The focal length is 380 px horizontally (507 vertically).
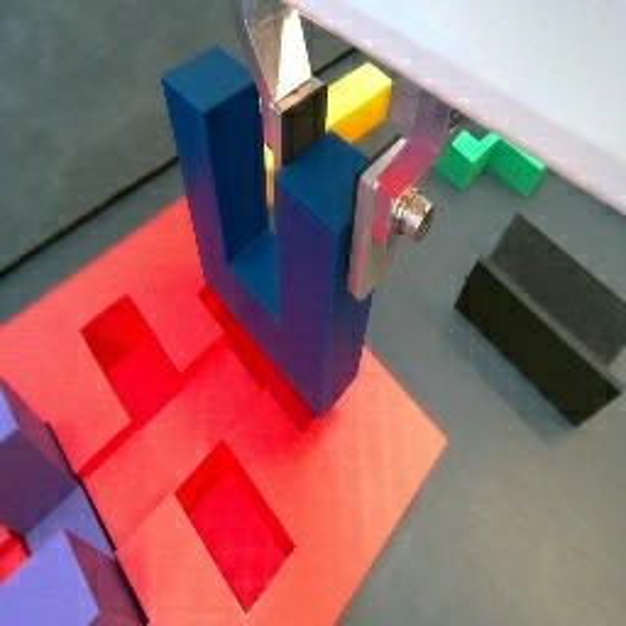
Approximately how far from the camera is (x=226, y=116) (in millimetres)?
167

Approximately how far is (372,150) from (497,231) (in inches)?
5.83

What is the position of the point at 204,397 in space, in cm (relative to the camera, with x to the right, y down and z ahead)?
(-6.4, 3.8, 24.0)

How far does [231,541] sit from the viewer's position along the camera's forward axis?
23.7cm

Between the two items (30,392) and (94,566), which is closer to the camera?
(94,566)

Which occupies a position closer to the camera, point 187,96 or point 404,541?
point 187,96

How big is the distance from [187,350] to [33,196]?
196mm

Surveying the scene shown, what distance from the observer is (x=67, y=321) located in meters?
0.244

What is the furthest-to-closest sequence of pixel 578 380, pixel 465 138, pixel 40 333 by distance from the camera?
pixel 465 138, pixel 578 380, pixel 40 333

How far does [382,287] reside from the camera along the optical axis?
34.7 cm

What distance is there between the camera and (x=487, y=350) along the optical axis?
327 mm

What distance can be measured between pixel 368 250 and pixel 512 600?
223 mm

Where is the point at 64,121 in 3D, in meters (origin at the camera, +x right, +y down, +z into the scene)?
(-0.209, -0.127, 0.329)

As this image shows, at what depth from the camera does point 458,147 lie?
15.67 inches

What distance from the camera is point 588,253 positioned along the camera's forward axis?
0.390m

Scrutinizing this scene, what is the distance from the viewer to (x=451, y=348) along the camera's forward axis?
12.79 inches

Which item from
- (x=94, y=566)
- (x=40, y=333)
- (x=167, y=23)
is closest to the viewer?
(x=94, y=566)

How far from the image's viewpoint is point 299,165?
0.144 metres

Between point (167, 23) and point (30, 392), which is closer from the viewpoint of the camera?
point (30, 392)

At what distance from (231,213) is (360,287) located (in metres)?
0.087

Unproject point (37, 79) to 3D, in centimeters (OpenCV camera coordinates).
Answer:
(-22.3, -14.8, 31.6)

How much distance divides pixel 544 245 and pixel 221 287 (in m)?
0.289

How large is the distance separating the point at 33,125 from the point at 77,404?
207mm
